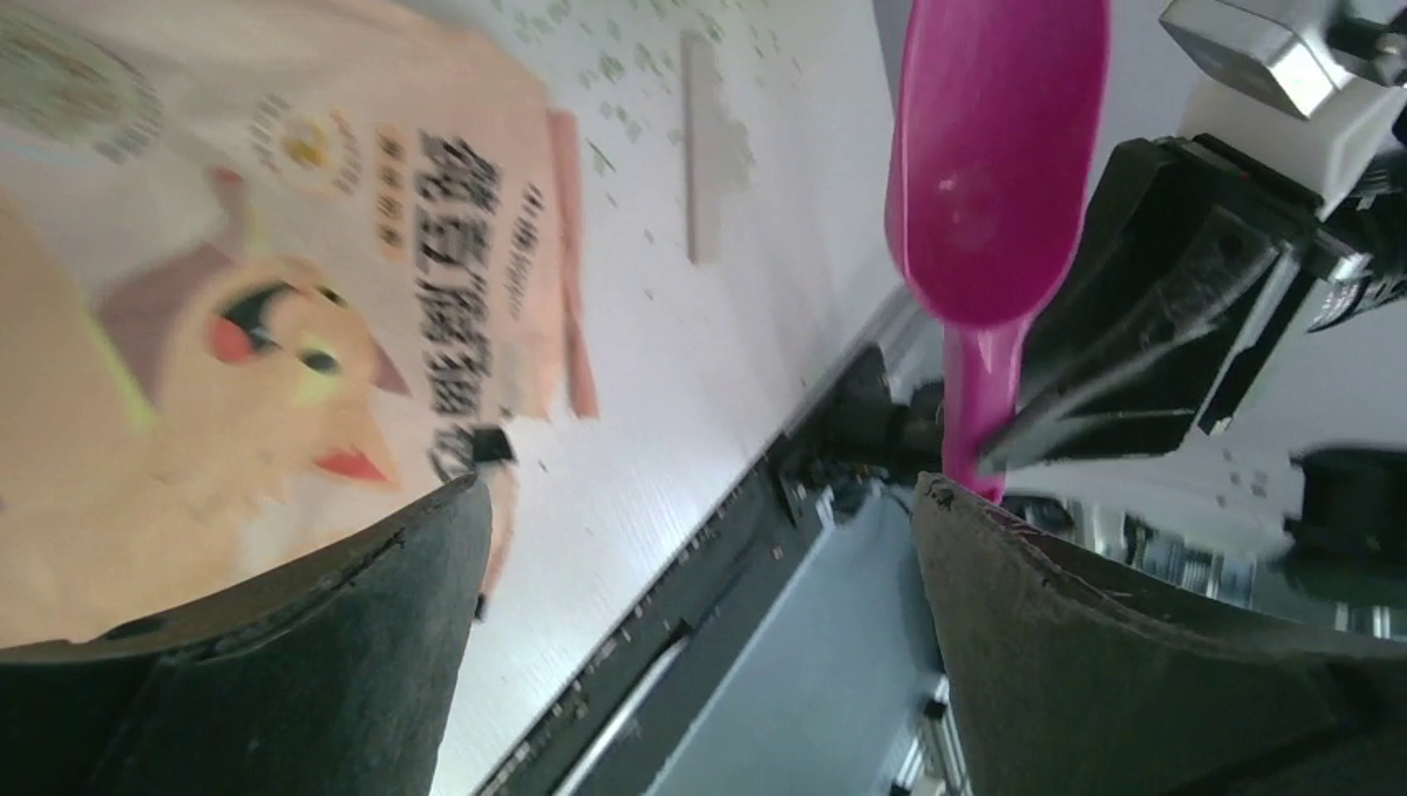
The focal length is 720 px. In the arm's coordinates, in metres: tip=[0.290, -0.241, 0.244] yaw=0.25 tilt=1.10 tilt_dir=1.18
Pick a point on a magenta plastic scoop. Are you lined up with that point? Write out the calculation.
Magenta plastic scoop: pixel (1004, 57)
Where the gripper would land if it went straight down: (343, 423)
Offset right in the image ≈ 0.094 m
Offset up in the image ≈ 0.107 m
Image right, in the arm's axes = (cos(yaw), sin(yaw)) = (cos(0.25), sin(0.25)) = (0.969, 0.247)
Image up, in the arm's axes = (-sin(yaw), cos(yaw)) = (-0.247, 0.969)
Move = offset right × image right + offset up × image up = 0.094 × (0.969, 0.247) + 0.107 × (-0.247, 0.969) = (0.065, 0.127) m
New position = tip + move = (0.290, -0.241) + (0.065, 0.127) = (0.355, -0.114) m
Distance to move = √(0.065² + 0.127²) = 0.143 m
Lined up (within 0.02 m)? 0.143 ≥ 0.02, so no
